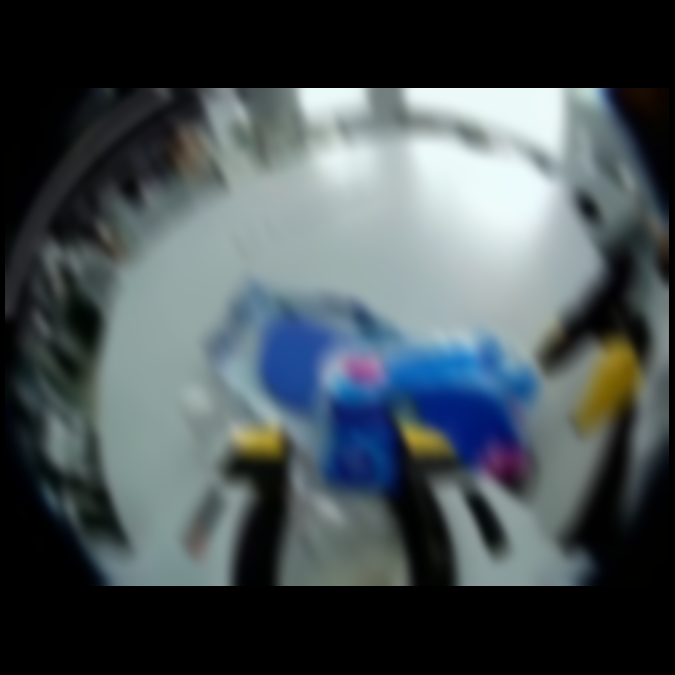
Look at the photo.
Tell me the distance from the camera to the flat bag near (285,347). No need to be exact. 190 millimetres
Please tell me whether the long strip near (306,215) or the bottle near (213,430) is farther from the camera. the long strip
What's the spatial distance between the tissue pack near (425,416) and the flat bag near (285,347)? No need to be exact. 129 millimetres
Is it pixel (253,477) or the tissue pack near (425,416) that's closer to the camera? pixel (253,477)
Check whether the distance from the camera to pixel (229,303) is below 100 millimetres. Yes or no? no
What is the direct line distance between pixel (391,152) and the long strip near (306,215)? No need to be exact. 498 millimetres
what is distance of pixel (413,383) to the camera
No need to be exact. 116 millimetres
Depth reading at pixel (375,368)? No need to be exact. 147 millimetres
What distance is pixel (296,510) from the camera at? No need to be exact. 89 millimetres
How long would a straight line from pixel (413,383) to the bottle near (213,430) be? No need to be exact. 139 millimetres
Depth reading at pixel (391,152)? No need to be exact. 527 millimetres
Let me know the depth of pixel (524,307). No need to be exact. 184 millimetres
